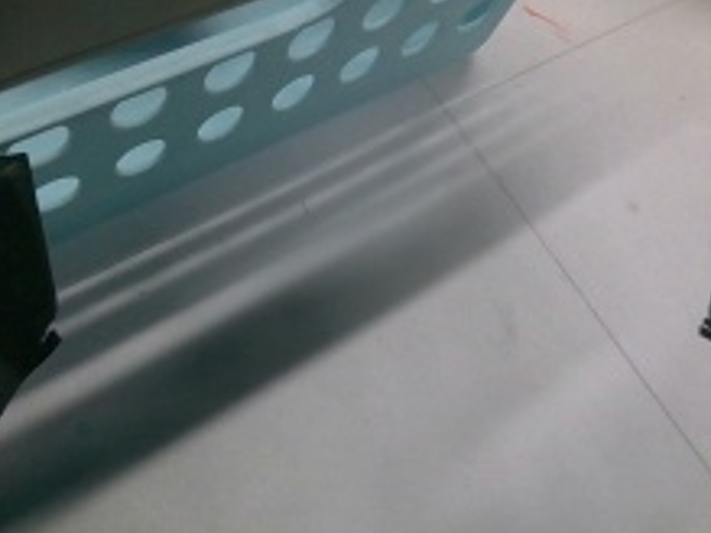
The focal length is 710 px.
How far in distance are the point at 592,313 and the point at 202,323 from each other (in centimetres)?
8.0

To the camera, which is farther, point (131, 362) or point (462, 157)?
point (462, 157)

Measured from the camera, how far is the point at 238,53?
97 mm

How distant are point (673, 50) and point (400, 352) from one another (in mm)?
115

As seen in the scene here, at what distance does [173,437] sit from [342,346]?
0.113 feet

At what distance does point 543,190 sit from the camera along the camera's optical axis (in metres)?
0.16

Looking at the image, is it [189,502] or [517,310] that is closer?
[189,502]

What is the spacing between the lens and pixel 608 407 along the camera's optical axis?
0.462 feet

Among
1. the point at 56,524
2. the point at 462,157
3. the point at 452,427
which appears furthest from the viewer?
the point at 462,157

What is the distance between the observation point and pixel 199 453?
121 mm

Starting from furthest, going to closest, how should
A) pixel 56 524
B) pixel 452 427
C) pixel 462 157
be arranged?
1. pixel 462 157
2. pixel 452 427
3. pixel 56 524

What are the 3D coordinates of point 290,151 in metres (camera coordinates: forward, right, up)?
(0.147, -0.014, 0.024)

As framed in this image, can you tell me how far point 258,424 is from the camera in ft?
0.41

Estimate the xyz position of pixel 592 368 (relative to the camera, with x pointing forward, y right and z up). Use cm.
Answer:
(14.3, 4.7, -2.0)

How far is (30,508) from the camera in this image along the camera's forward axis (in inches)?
4.40

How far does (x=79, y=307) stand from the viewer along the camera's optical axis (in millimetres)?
125

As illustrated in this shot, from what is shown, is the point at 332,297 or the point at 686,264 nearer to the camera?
the point at 332,297

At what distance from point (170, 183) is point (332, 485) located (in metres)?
0.06

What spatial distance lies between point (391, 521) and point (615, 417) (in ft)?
0.16

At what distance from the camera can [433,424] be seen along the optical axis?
5.18 inches

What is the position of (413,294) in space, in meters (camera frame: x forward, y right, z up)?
(0.141, 0.011, -0.005)

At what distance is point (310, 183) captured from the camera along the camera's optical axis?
145 mm

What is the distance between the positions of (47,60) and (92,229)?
0.246 feet
